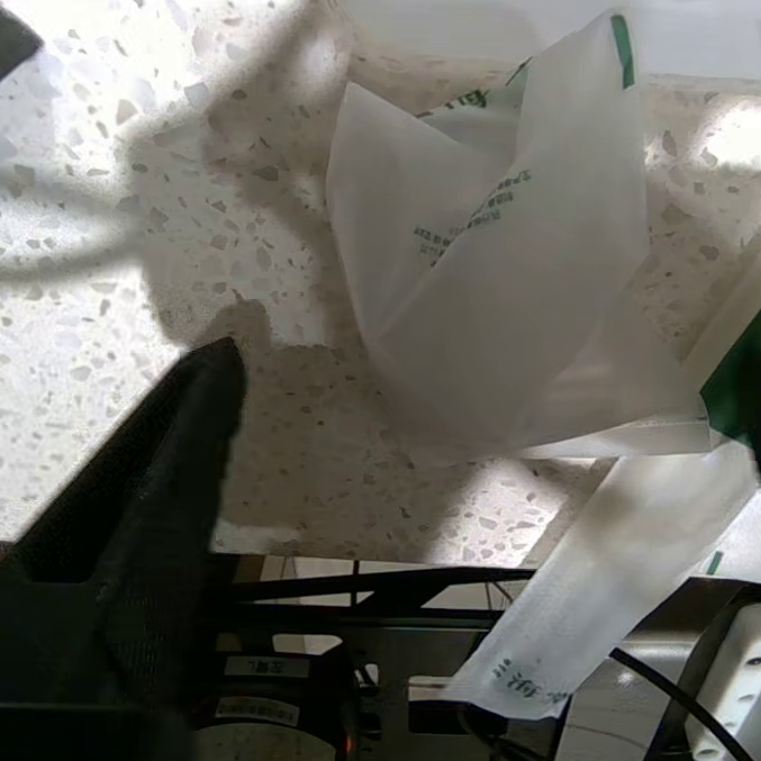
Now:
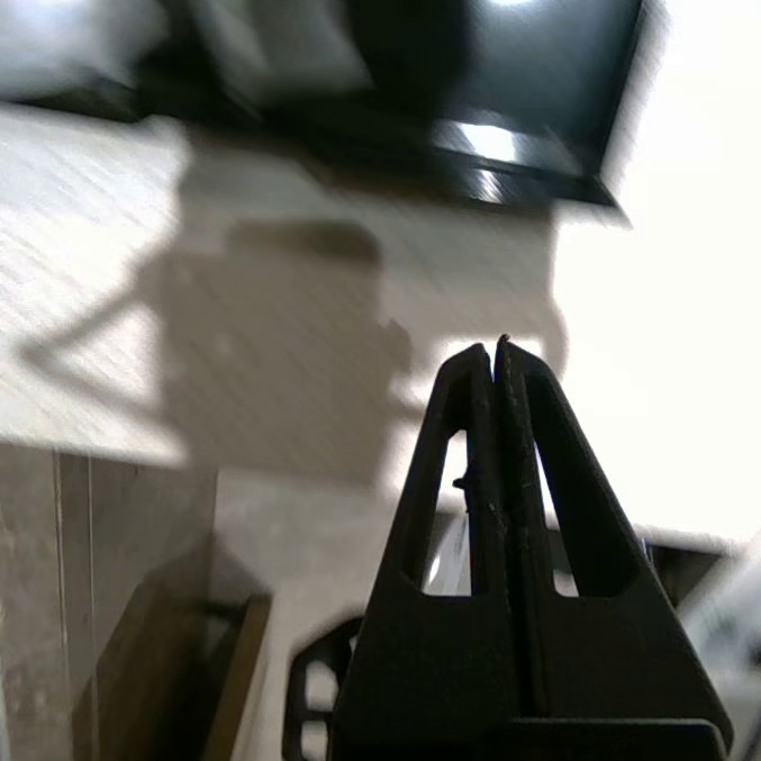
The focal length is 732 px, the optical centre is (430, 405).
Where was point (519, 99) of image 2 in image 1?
out of view
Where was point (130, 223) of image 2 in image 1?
out of view
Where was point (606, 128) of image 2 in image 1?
out of view
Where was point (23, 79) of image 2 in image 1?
out of view
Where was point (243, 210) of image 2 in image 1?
out of view
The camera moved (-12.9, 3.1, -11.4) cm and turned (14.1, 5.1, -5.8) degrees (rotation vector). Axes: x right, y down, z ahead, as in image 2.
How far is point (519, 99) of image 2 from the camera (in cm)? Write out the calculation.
Match in image 1: out of view, so can't triangulate
Estimated depth: about 21.7 cm
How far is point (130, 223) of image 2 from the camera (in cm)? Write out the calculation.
Match in image 1: out of view, so can't triangulate
Estimated depth: about 23.7 cm
